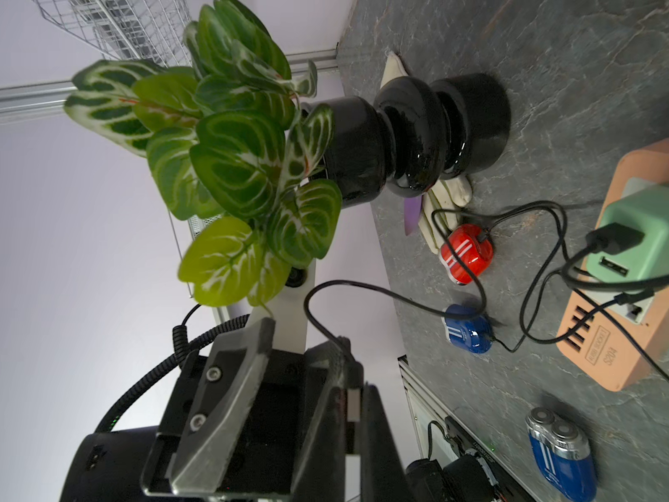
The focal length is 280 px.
the spot at x=512, y=295 or the spot at x=243, y=158 nearer to camera
A: the spot at x=243, y=158 B: the spot at x=512, y=295
-> A
Find how much deeper the spot at x=19, y=200 is than the spot at x=579, y=350 in this image.
A: 0.684 m B: 0.351 m
-> B
The spot at x=438, y=63 and the spot at x=67, y=290: which one is nearer to the camera?
A: the spot at x=67, y=290 B: the spot at x=438, y=63
-> B
Are the camera and the spot at x=173, y=467 separated by more than 0.3 m?
A: Yes B: No
-> B
Measure how far the spot at x=579, y=350 and the spot at x=243, y=158 are from each other.
A: 0.063 m B: 0.570 m C: 0.273 m D: 0.131 m
-> C
Distance from the spot at x=67, y=290 to the spot at x=512, y=295?
A: 0.781 m B: 1.625 m C: 0.180 m D: 0.375 m
-> A
